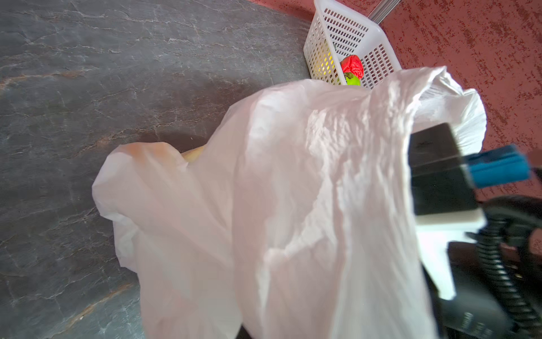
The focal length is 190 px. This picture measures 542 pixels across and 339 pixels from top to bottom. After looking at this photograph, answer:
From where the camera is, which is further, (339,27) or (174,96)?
(339,27)

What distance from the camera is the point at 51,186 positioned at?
8.38 inches

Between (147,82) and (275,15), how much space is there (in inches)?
15.65

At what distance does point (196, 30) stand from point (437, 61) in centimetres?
65.7

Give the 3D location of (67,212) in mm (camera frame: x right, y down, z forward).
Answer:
(-225, 47, 212)

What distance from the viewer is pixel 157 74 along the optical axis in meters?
0.31

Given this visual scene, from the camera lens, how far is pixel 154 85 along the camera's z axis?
0.994 feet

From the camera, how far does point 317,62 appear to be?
45.1cm

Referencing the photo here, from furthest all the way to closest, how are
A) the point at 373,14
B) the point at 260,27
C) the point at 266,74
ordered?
the point at 373,14 → the point at 260,27 → the point at 266,74

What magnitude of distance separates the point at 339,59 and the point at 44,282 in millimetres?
721

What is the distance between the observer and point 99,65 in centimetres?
27.6

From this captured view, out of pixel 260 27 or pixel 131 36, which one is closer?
pixel 131 36

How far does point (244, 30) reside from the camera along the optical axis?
17.30 inches

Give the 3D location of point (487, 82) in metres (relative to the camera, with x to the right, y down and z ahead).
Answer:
(0.546, -0.198, 0.474)

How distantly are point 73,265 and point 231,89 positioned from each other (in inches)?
12.63

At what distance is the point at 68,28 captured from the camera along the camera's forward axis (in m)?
0.27

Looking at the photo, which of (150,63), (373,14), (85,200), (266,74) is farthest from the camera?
(373,14)

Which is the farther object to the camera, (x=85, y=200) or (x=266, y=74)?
(x=266, y=74)

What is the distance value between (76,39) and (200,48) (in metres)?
0.18

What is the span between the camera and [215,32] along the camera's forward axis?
397 mm

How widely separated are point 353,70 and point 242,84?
0.29 meters

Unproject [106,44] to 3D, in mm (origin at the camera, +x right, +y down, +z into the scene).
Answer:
(-247, -175, 290)

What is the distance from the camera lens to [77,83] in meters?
0.26
